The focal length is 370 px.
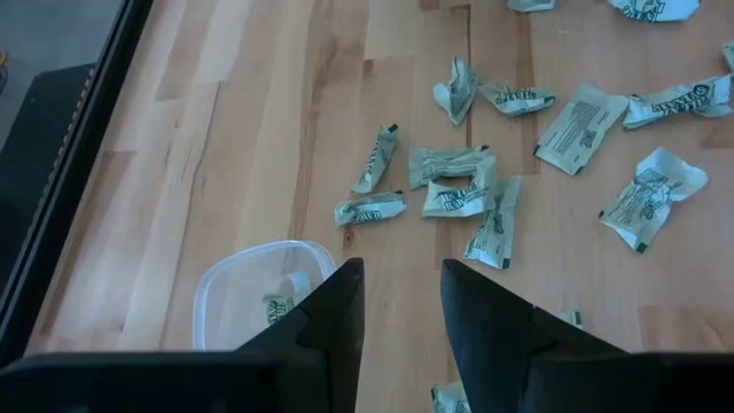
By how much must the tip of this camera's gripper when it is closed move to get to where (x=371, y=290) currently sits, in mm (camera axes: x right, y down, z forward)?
(-10, 34, 135)

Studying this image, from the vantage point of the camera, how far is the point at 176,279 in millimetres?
292

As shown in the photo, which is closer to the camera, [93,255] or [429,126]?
[429,126]

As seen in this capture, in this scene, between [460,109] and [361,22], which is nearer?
[460,109]

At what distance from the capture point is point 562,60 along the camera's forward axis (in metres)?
0.261

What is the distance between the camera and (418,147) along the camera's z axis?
0.269 m

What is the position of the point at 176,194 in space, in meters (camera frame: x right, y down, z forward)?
(-0.168, -0.013, 0.320)

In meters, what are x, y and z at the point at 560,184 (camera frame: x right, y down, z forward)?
(0.120, -0.016, 0.234)

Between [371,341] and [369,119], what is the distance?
16.3 centimetres

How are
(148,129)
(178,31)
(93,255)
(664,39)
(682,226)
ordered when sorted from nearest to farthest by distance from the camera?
(682,226) → (664,39) → (93,255) → (148,129) → (178,31)

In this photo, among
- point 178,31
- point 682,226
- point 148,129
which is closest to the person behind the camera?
point 682,226

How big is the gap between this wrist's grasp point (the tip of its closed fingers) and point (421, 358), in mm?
135

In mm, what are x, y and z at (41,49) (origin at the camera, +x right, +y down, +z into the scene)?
(-1828, -891, 2048)

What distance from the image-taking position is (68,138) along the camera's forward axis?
1.179 ft

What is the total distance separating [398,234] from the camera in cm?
25.2

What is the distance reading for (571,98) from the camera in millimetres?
248

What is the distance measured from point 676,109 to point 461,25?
0.159 m

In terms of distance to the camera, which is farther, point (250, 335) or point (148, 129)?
point (148, 129)

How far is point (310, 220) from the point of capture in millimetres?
275

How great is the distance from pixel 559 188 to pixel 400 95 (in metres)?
0.134

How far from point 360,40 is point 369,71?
0.119 ft

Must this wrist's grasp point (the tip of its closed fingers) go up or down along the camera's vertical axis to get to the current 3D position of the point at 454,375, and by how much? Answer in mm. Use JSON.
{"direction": "down", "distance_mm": 77}

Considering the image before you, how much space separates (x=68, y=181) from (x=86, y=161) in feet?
0.085

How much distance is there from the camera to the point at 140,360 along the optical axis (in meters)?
0.035

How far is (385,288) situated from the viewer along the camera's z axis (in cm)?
24.3

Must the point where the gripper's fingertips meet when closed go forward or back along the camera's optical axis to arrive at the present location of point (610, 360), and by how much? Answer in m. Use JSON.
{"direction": "back", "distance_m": 0.068}

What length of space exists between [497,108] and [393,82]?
8.4 centimetres
